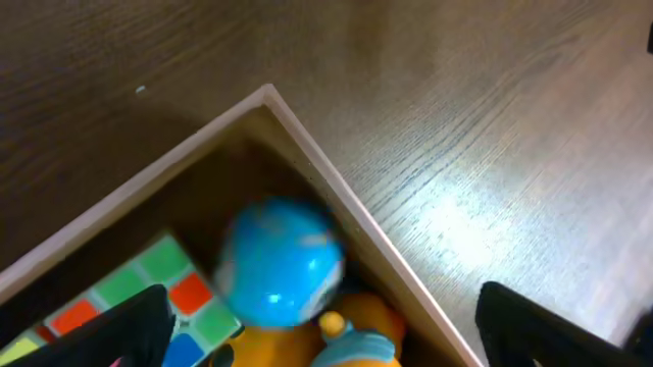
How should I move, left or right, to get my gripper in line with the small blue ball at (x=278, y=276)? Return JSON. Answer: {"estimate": "left"}
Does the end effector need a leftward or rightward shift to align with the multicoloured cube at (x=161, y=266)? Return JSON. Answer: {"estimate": "left"}
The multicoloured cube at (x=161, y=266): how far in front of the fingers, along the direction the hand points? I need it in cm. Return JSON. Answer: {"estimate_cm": 4.4}
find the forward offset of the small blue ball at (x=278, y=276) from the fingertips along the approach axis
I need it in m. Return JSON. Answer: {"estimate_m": 0.052}
